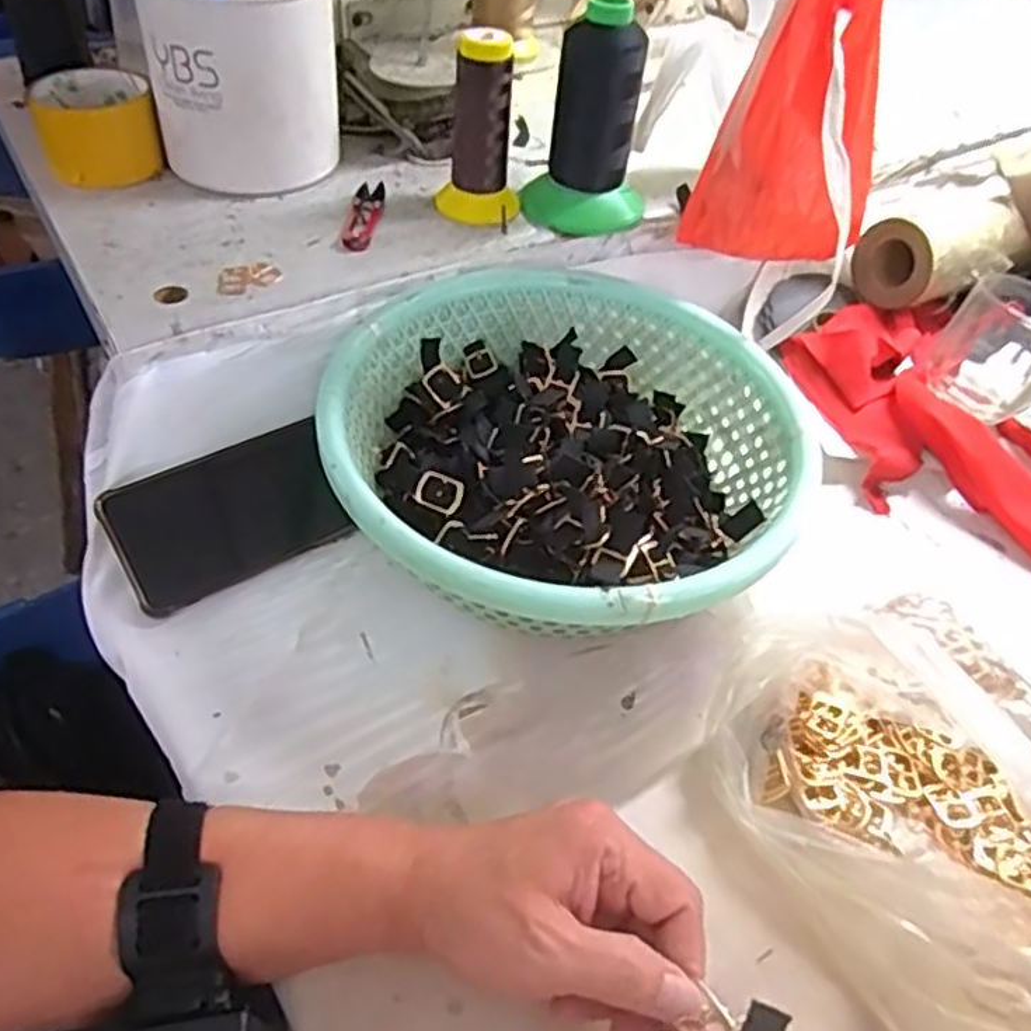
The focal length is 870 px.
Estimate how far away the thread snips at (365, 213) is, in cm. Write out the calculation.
Edge pixels: (379, 181), (354, 253)
Actual size ≈ 5.3 cm
Size in the image = √((379 − 354)² + (253 − 181)²) = 76 px
Distance = focal length × actual size / size in the image = 870 × 5.3 / 76 = 60.7 cm
